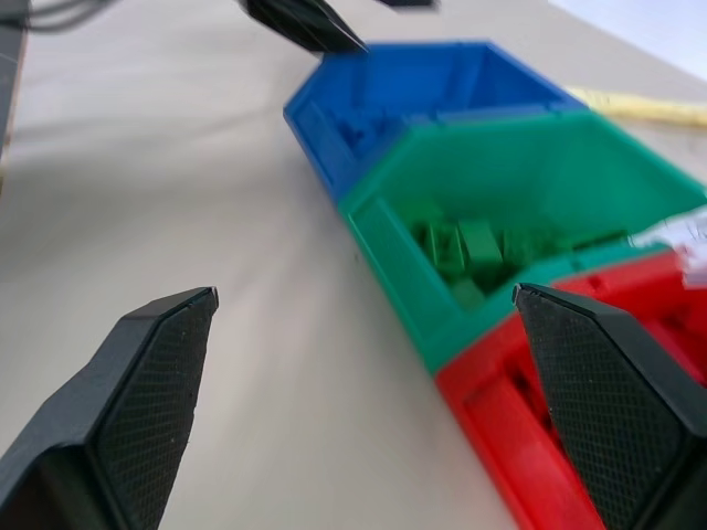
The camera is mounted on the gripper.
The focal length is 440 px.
measured depth of the point at (144, 440) = 6.5 cm.
deeper object, the point at (178, 374) vs the point at (683, 318) = The point at (683, 318).
further back: the point at (550, 204) or the point at (616, 337) = The point at (550, 204).
the point at (298, 192) depth (from camera) = 32.6 cm.
the point at (640, 114) distance from viewpoint = 45.7 cm.
